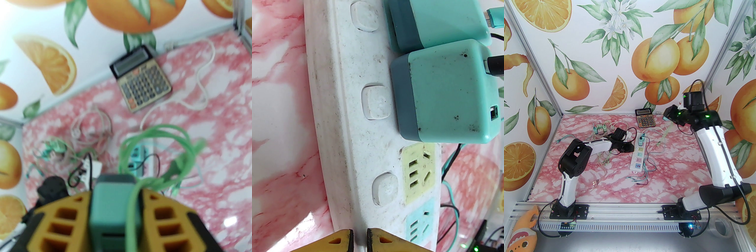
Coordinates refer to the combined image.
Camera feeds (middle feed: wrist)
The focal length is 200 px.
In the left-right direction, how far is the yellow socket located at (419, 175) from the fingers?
right: 0.042 metres
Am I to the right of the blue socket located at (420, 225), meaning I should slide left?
nope
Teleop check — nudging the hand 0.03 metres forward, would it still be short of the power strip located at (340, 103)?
nope
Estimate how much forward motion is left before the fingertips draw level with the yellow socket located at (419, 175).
0.027 metres
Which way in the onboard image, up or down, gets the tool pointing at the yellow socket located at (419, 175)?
up
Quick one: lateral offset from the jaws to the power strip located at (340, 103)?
left: 0.001 metres
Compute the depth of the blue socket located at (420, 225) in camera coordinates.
0.119 metres
